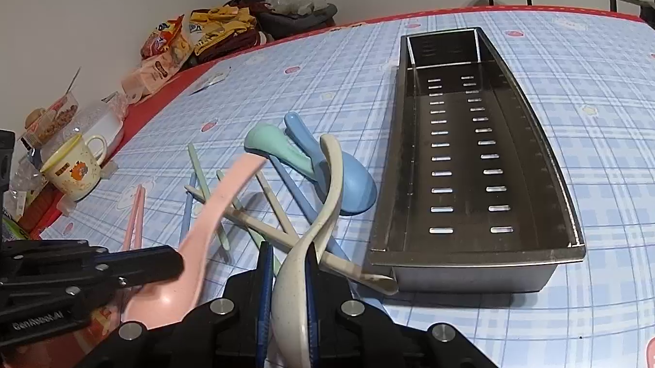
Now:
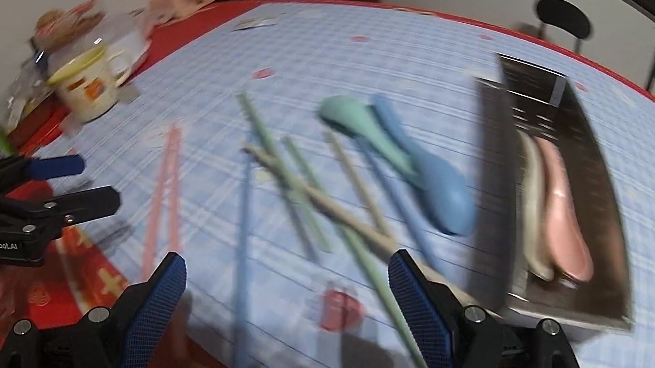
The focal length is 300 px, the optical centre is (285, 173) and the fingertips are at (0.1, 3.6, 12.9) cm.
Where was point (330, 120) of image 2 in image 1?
[250, 148]
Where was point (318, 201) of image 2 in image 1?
[232, 216]
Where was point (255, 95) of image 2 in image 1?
[201, 146]
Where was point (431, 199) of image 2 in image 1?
[324, 189]
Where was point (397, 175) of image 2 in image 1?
[303, 178]
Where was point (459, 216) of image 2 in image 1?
[353, 196]
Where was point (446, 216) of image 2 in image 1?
[340, 199]
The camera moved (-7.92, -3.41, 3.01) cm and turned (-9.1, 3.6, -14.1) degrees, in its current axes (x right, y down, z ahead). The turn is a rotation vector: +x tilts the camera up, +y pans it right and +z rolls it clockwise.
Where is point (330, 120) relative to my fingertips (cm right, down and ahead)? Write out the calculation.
Match in image 1: (250, 148)
Lens distortion: small
Corrected for the turn = (250, 148) rotated by (9.1, -3.6, 14.1) degrees = (243, 88)
Disparity in x = 243 − 330 = -87 px
Pixels from centre = 243 − 285 = -42 px
Depth = (focal length × move right − pixels from centre × move ahead) / disparity = (300 × (-7.92) − (-42) × 3.01) / (-87) = (-2376 − (-126.42)) / (-87) = -2249.58 / (-87) = 25.9 cm
Right of the camera ≈ 4.0 cm
Down from the camera ≈ -4.7 cm
From the fingertips = (right, down, depth) − fingertips = (4.0, -4.7, 25.9) − (0.1, 3.6, 12.9) = (3.9, -8.3, 13.0) cm
Is that point where the fingertips would close? no
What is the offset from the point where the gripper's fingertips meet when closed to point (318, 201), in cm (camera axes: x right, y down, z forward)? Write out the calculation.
Match in image 1: (232, 216)
Lens distortion: small
Corrected for the turn = (232, 216) rotated by (9.1, -3.6, 14.1) degrees = (210, 152)
Disparity in x = 210 − 318 = -108 px
Pixels from centre = 210 − 285 = -75 px
Depth = (focal length × move right − pixels from centre × move ahead) / disparity = (300 × (-7.92) − (-75) × 3.01) / (-108) = (-2376 − (-225.75)) / (-108) = -2150.25 / (-108) = 19.9 cm
Right of the camera = (x − centre x) × depth / focal length = (318 − 285) × 19.9 / 300 = 2.2 cm
Down from the camera = (y − centre y) × depth / focal length = (201 − 173) × 19.9 / 300 = 1.9 cm
From the fingertips = (right, down, depth) − fingertips = (2.2, 1.9, 19.9) − (0.1, 3.6, 12.9) = (2.1, -1.7, 7.0) cm
Is that point where the fingertips would close? no
